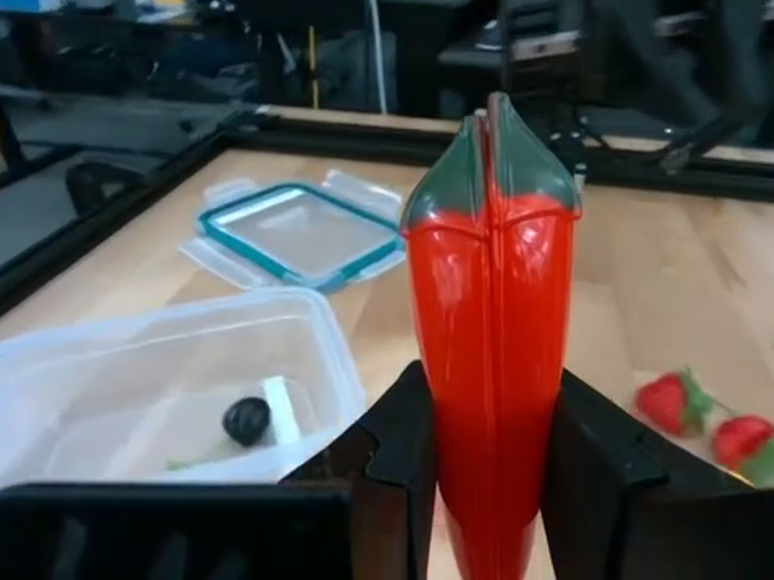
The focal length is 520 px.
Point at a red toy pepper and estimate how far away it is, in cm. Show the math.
Position in the image: (491, 211)
Opposite edges: (418, 328), (562, 345)
Span in pixels = √((562 − 418)² + (345 − 328)²) = 145 px
Real span ≈ 2.3 cm
Distance = focal length × real span / span in pixels = 520 × 2.3 / 145 = 8.2 cm
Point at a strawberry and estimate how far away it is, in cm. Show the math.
Position in the image: (674, 403)
Opposite edges: (655, 380), (699, 433)
Span in pixels = √((699 − 655)² + (433 − 380)²) = 69 px
Real span ≈ 3.7 cm
Distance = focal length × real span / span in pixels = 520 × 3.7 / 69 = 27.9 cm
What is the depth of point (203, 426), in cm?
28.7
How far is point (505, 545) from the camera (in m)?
0.090
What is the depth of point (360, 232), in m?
0.459
